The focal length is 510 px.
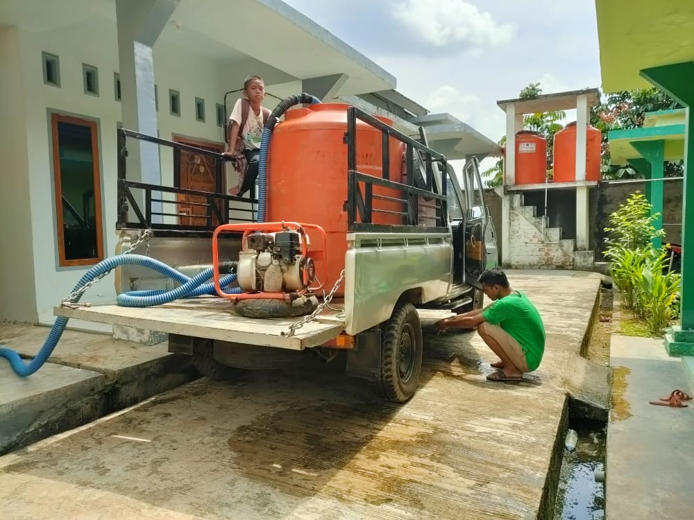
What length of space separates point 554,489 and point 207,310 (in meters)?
2.27

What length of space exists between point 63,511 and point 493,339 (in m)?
3.09

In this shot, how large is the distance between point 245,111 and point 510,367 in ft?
10.6

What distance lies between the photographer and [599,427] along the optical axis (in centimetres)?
384

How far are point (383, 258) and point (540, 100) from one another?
1175cm

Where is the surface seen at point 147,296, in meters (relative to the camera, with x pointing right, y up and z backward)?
(-1.32, -0.24, -3.36)

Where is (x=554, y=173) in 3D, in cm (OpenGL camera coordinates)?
(549, 228, -1343)

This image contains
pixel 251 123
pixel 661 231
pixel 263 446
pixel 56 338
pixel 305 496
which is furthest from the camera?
pixel 661 231

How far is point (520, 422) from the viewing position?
3.28 m

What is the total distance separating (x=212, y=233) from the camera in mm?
4391

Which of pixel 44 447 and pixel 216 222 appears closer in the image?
pixel 44 447

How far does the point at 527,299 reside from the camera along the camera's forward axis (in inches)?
163

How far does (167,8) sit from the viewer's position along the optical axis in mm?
4590

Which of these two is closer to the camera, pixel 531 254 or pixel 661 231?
pixel 661 231

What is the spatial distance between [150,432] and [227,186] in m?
5.35

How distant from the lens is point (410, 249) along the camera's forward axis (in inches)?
140

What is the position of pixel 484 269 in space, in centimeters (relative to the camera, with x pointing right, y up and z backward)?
(149, -10, -550)

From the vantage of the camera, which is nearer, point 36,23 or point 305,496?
point 305,496

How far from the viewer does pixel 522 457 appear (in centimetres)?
279

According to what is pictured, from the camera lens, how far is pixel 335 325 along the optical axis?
269cm

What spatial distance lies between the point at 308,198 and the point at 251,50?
3414 mm

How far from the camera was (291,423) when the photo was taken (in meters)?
3.26

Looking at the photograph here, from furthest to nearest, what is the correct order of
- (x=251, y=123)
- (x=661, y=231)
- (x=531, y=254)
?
(x=531, y=254) → (x=661, y=231) → (x=251, y=123)
